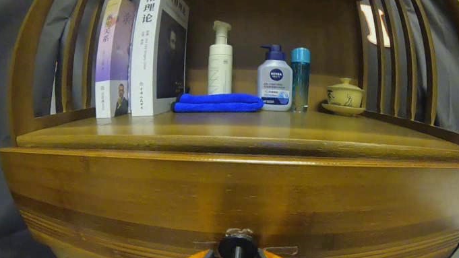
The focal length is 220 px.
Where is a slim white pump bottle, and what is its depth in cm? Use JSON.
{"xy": [219, 50], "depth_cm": 34.3}
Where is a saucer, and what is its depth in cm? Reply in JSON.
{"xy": [342, 110], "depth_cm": 37.4}
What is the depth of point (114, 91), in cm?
28.0
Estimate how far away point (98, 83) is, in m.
0.26
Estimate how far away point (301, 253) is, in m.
0.15
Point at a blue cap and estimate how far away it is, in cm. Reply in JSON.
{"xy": [300, 56], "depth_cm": 35.1}
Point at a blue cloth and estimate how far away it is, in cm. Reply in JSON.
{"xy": [216, 103], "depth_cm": 31.6}
